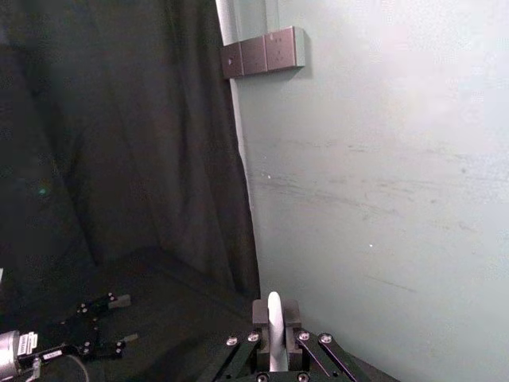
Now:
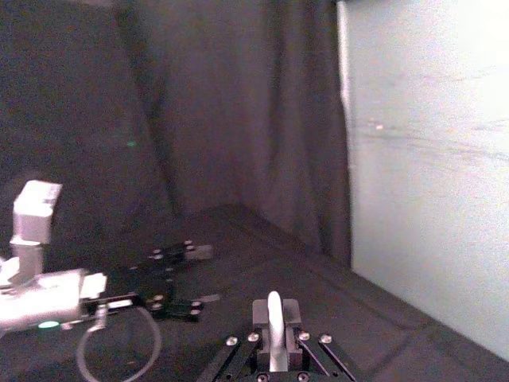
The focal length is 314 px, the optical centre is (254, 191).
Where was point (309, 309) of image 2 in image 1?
[214, 334]
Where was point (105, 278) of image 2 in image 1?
[36, 335]
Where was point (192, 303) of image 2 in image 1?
[117, 343]
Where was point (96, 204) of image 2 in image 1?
[10, 261]
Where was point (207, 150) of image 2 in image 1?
[124, 201]
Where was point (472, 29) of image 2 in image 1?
[321, 113]
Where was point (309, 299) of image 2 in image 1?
[214, 327]
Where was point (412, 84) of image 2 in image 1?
[289, 146]
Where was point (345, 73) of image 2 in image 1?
[240, 134]
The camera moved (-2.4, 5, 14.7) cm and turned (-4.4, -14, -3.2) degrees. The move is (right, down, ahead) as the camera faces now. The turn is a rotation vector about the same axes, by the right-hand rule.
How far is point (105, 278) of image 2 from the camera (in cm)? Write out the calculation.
Same point in image 1: (36, 335)
Lens distortion: small
Corrected for the turn = (36, 335) rotated by (4.4, 14, 3.2) degrees = (133, 283)
Parallax in x = 133 - 105 = 28 px
Pixels from centre = 133 - 254 = -121 px
Depth = (focal length * move right - pixels from centre * move ahead) / parallax = (314 * (-2.4) - (-121) * 14.7) / 28 = (-753.6 - (-1778.7)) / 28 = 1025.1 / 28 = 36.6 cm
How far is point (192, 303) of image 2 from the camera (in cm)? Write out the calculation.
Same point in image 1: (117, 343)
Lens distortion: small
Corrected for the turn = (117, 343) rotated by (4.4, 14, 3.2) degrees = (197, 300)
Parallax in x = 197 - 192 = 5 px, too small to triangulate
Depth by eye ≈ 35.1 cm
